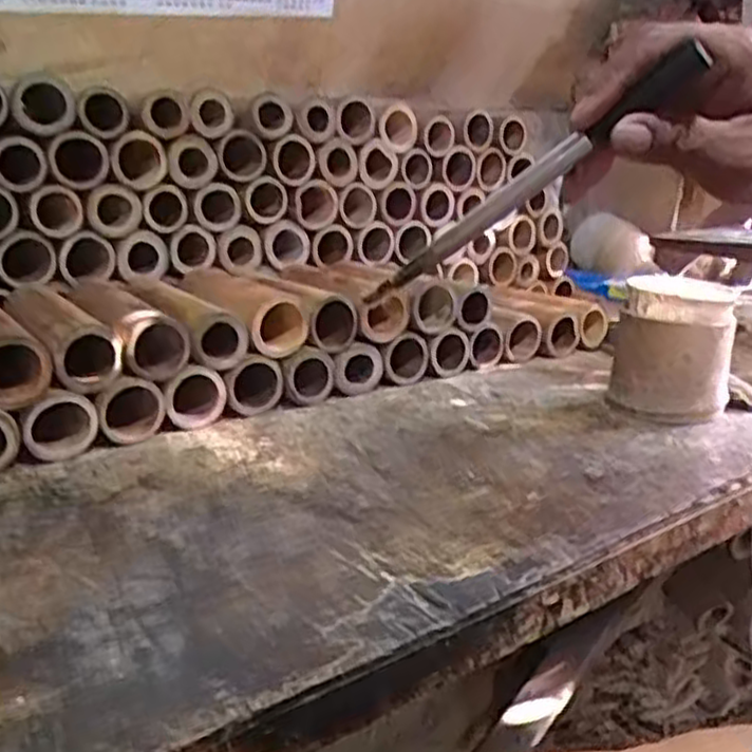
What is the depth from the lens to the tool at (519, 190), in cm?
38.3
